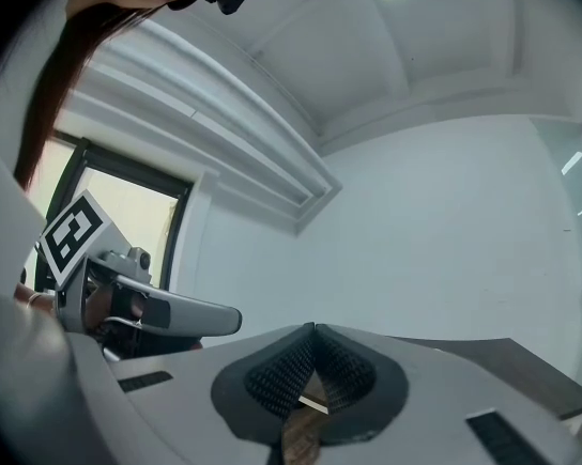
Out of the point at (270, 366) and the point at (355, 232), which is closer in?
the point at (270, 366)

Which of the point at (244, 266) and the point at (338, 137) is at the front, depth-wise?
the point at (244, 266)

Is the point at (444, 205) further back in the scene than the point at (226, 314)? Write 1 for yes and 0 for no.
1

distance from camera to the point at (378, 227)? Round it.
approximately 1.3 meters

